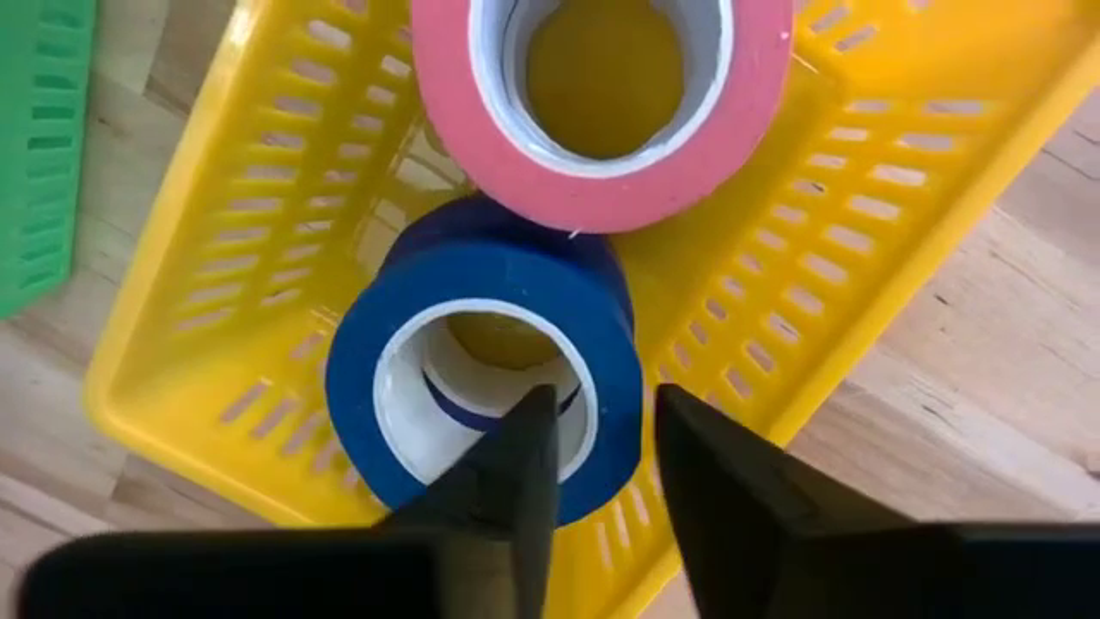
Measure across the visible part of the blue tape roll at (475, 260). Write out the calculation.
Real size ≈ 5.7 cm
Edge pixels: (333, 341), (639, 372)
Apparent size = √((639 − 333)² + (372 − 341)²) = 308 px
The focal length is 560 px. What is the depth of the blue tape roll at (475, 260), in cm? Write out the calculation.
Distance from the camera = focal length × real size ÷ apparent size = 560 × 5.7 ÷ 308 = 10.4 cm
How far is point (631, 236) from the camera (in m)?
0.146
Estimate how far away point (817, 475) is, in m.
0.069
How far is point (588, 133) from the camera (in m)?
0.138
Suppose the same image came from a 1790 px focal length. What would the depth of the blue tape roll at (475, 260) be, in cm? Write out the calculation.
Distance from the camera = focal length × real size ÷ apparent size = 1790 × 5.7 ÷ 308 = 33.1 cm
